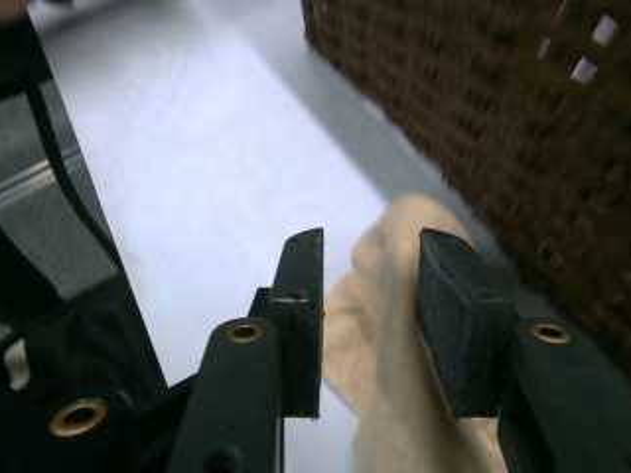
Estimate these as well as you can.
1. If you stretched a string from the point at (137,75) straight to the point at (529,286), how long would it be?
0.258 m
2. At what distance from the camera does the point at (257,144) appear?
0.227 m
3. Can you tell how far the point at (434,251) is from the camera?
0.093 m
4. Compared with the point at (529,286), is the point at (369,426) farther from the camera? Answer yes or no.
no
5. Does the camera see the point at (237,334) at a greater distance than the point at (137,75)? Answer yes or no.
no
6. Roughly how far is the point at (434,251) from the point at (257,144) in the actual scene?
0.154 m
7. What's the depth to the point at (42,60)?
0.311 m
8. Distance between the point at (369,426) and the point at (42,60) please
0.334 m
